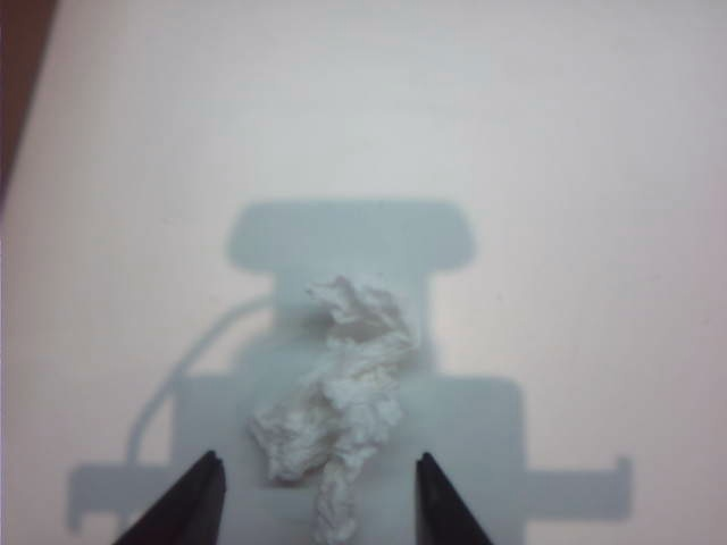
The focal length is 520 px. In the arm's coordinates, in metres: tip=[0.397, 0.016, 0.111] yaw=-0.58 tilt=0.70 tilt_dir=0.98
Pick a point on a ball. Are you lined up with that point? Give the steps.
Ball: pixel (342, 392)
Going straight down, the gripper lands at: (343, 417)
Error right in the picture ≈ 0.000 m
Error up in the picture ≈ 0.008 m
Picture right, in the arm's axes = (cos(yaw), sin(yaw)) = (cos(-0.58), sin(-0.58)) = (0.836, -0.548)
Picture up, in the arm's axes = (-sin(yaw), cos(yaw)) = (0.548, 0.836)
Move = error right × picture right + error up × picture up = 0.000 × (0.836, -0.548) + 0.008 × (0.548, 0.836) = (0.004, 0.007) m
Goal = tip + move = (0.397, 0.016) + (0.004, 0.007) = (0.401, 0.023) m
Length of the move = √(0.004² + 0.007²) = 0.008 m
Lined up (within 0.02 m)? 0.008 < 0.02, so yes
